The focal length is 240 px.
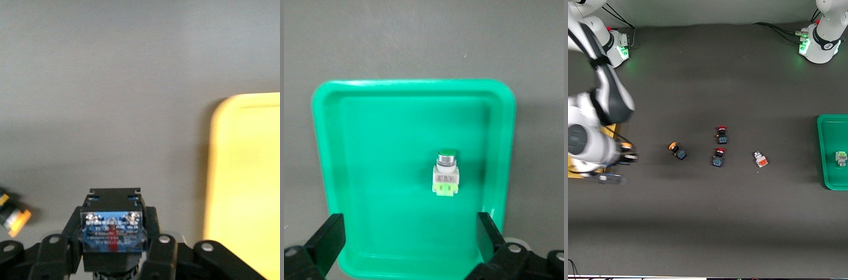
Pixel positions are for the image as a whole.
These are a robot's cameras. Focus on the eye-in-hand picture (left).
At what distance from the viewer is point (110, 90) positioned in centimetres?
31.3

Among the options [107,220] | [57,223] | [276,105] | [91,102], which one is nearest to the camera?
[107,220]

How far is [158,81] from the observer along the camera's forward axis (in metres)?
0.316

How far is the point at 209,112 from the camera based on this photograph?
336 mm

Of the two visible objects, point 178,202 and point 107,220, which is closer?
point 107,220

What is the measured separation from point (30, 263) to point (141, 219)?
0.057 metres

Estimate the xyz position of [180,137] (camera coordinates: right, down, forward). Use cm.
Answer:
(5.6, -0.4, 34.3)

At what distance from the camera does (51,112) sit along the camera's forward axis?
31.3 cm

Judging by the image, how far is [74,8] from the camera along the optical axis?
28.0cm

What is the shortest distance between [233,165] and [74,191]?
0.235 m

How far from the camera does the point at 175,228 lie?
38.8 centimetres

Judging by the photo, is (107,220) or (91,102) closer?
(107,220)

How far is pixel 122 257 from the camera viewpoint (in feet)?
0.431

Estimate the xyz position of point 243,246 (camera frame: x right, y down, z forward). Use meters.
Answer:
(0.170, 0.177, 0.411)

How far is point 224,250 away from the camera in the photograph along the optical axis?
0.361 feet

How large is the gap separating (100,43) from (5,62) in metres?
0.120

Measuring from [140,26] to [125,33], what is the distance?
2.0 centimetres
